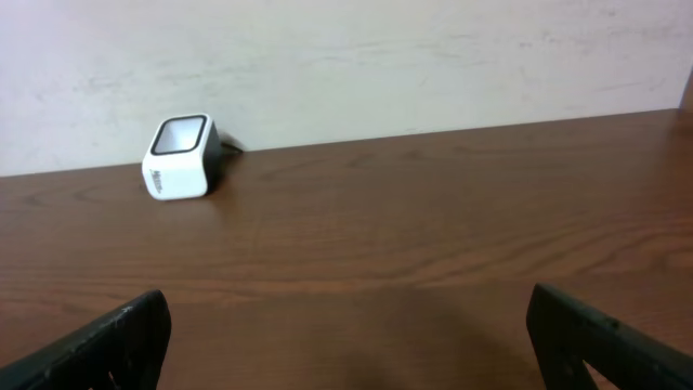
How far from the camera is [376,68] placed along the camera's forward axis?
0.541 meters

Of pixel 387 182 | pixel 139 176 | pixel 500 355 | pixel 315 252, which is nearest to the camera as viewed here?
pixel 500 355

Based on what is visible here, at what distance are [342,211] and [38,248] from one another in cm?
38.0

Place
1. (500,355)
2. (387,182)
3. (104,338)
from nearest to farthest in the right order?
(104,338) < (500,355) < (387,182)

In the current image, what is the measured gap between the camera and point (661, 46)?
0.526m

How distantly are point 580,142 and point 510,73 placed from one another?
0.481 ft

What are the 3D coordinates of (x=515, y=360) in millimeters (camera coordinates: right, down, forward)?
(119, 115, 241)

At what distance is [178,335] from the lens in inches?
11.60

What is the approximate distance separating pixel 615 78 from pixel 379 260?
50.8 cm

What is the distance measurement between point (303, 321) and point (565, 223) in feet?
0.914

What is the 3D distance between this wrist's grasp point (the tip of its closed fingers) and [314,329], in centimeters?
20.4

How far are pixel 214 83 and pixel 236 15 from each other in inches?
4.28

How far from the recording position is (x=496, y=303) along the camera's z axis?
0.927 feet

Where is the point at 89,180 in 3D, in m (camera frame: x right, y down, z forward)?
(-0.428, -0.022, 0.587)

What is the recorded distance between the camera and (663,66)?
0.540m

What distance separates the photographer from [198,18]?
0.508m

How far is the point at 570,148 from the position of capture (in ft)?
1.616

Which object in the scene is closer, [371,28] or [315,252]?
[315,252]

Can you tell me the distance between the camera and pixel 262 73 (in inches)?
21.48

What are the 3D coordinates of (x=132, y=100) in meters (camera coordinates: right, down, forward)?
(-0.344, -0.152, 0.569)

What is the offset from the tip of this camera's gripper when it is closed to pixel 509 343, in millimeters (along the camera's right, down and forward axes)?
(120, 74, 157)

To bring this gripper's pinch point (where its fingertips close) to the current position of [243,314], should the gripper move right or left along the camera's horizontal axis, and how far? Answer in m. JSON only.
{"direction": "left", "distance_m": 0.087}

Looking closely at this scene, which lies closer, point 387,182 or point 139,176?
point 387,182

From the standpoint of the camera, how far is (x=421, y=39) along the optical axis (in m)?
0.520

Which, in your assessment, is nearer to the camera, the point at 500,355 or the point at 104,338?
the point at 104,338

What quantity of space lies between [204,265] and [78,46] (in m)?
0.427

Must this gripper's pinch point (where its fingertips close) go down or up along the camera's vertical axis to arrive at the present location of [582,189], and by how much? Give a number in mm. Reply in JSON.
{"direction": "up", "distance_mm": 40}
